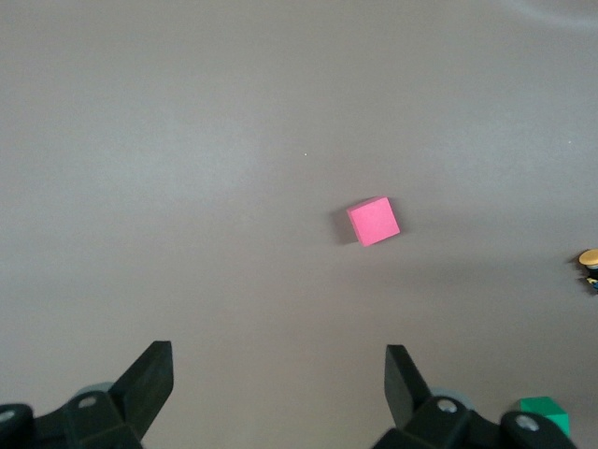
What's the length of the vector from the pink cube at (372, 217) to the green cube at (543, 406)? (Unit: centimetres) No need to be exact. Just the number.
45
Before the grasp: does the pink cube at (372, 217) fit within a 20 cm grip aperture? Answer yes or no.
Yes.
